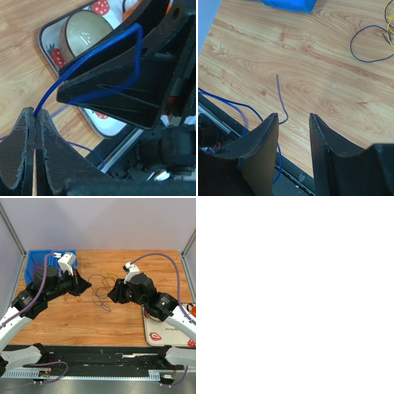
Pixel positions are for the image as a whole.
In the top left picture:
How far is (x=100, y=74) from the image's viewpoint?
0.749 feet

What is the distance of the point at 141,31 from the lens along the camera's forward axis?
24.0 centimetres

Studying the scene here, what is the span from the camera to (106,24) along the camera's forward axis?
62.3 centimetres

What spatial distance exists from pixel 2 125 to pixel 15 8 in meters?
0.239

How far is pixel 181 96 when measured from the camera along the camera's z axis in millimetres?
235

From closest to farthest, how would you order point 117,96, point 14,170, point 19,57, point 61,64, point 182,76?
point 14,170
point 182,76
point 117,96
point 19,57
point 61,64

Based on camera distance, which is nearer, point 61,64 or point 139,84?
point 139,84

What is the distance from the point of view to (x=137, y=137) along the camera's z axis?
0.661 meters

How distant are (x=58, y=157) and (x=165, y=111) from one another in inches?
6.56

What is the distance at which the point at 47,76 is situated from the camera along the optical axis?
579 mm

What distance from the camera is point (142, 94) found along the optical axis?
236 millimetres

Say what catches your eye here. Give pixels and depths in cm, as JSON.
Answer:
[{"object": "bowl", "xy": [84, 33], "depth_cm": 61.7}]

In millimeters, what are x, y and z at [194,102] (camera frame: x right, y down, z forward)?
(66, 3, 228)

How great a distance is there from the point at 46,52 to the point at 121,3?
284mm

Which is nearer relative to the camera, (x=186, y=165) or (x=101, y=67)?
(x=101, y=67)

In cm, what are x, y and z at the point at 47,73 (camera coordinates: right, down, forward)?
(-9.9, -4.7, 58.1)

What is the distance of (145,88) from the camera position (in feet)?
0.762

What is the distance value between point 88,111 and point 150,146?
0.138 m
